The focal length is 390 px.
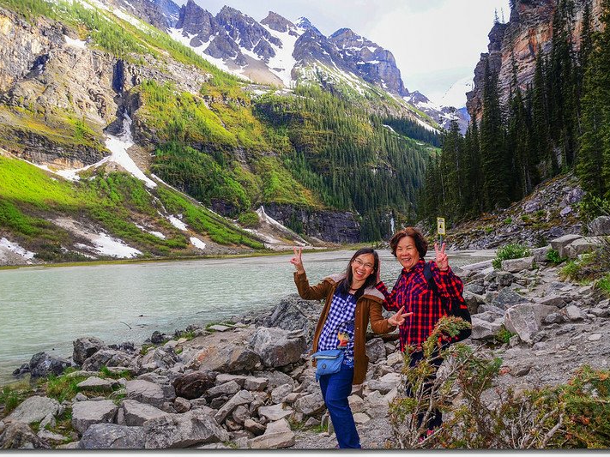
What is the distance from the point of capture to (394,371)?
15.7ft

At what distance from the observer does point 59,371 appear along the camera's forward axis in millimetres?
7130

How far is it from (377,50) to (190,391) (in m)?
6.91

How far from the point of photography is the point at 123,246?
6867cm

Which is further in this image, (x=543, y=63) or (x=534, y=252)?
(x=543, y=63)

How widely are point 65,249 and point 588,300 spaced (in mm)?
69506

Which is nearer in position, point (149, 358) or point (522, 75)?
point (149, 358)

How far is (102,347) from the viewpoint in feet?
26.2

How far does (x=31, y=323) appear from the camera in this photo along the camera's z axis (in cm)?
1201

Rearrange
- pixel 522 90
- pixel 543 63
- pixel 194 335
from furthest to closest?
1. pixel 522 90
2. pixel 543 63
3. pixel 194 335

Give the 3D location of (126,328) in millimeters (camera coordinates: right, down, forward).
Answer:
(-5121, 2892, 11371)

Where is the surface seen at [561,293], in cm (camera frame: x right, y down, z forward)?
(400, 102, 591)

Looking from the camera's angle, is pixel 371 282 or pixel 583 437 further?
pixel 371 282

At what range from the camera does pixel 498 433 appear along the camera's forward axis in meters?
2.09

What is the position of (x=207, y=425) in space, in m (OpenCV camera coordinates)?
(-0.87, 1.76, 3.49)

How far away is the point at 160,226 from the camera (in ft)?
264

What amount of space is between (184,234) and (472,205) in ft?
217

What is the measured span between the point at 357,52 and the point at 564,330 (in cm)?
1732

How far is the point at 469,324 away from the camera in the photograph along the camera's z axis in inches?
89.8

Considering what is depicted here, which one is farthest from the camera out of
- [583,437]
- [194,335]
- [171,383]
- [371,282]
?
[194,335]

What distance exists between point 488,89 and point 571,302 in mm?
32510

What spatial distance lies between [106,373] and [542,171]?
2694 centimetres

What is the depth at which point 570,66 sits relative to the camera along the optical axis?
2700 cm
